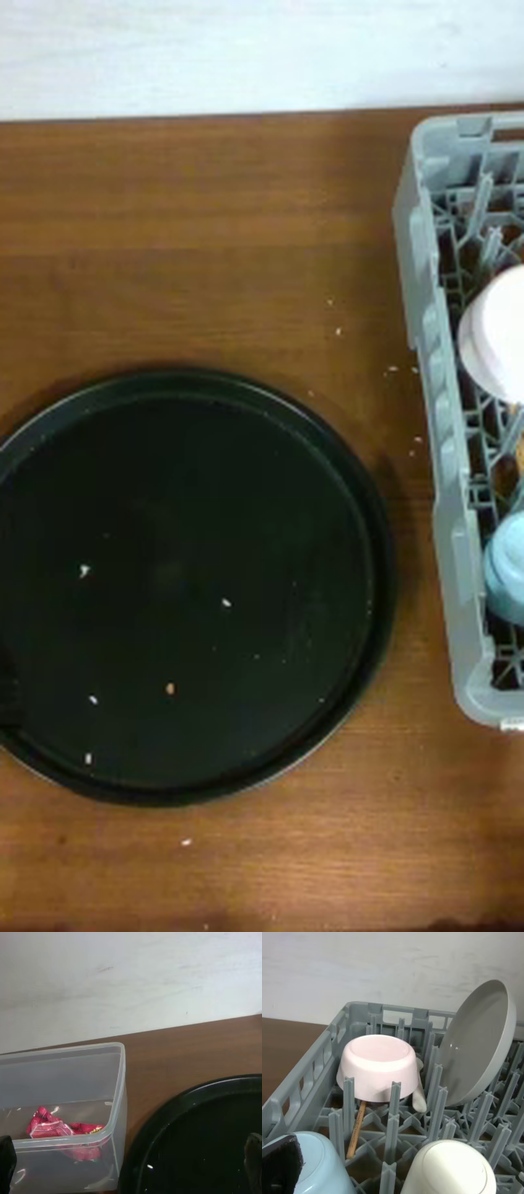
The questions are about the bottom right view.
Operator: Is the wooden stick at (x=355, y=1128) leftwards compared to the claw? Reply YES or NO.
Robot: YES
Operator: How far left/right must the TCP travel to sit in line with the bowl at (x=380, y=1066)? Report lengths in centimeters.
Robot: 4.3cm left
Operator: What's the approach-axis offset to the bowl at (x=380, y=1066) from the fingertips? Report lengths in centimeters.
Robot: 20.0cm
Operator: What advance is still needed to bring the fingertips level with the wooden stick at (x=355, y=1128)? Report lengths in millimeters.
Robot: 157mm
